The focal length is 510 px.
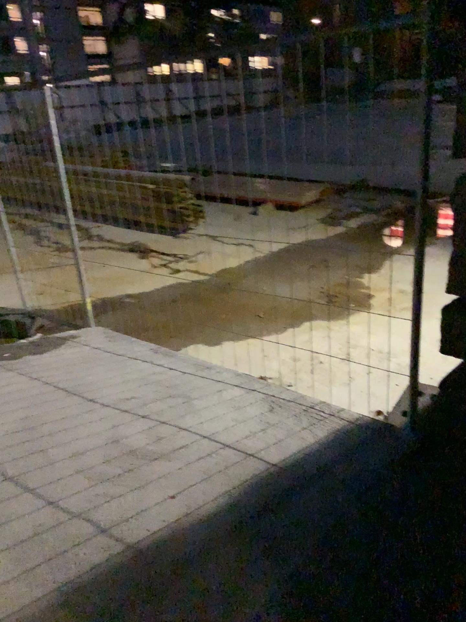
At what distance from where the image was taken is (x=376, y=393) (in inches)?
122

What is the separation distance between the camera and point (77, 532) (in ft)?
6.42

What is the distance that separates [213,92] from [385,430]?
179 centimetres

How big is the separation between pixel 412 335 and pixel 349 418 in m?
0.50

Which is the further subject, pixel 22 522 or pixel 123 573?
pixel 22 522

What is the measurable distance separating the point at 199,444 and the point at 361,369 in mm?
1272

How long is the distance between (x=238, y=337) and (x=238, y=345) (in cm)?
12

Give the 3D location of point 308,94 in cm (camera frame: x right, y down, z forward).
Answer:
(33, -89, 220)

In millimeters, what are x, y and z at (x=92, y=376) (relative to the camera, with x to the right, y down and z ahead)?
(-851, 441, 3139)

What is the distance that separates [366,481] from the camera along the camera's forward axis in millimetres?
2031

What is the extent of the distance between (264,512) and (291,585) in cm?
33

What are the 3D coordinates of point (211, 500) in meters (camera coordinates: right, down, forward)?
(-0.08, 0.77, 2.03)

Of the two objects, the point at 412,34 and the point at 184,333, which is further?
the point at 184,333

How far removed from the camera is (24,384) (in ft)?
10.4

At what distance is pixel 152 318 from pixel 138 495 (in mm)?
2472

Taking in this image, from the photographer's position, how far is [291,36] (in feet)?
7.03

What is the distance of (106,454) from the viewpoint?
94.2 inches

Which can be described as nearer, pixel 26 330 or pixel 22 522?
pixel 22 522

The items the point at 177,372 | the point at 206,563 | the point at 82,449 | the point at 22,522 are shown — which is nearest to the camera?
the point at 206,563

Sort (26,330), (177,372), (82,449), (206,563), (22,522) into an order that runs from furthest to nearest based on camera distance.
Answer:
(26,330), (177,372), (82,449), (22,522), (206,563)

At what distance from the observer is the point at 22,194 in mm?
3906

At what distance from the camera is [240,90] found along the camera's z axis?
241cm

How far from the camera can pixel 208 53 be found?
2.43m
